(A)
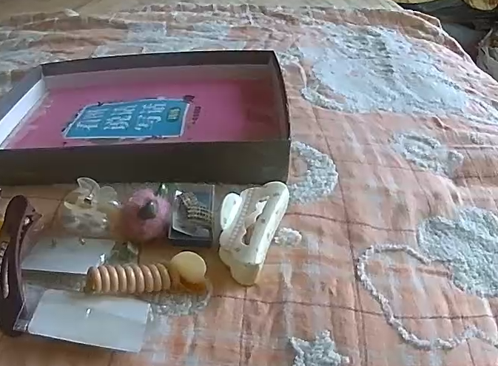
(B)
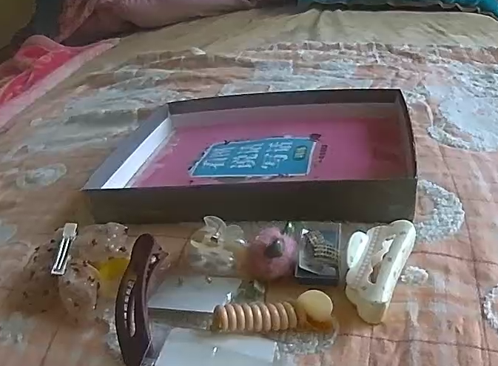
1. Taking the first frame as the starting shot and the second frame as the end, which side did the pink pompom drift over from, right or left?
left
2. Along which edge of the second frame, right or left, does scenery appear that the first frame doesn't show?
left
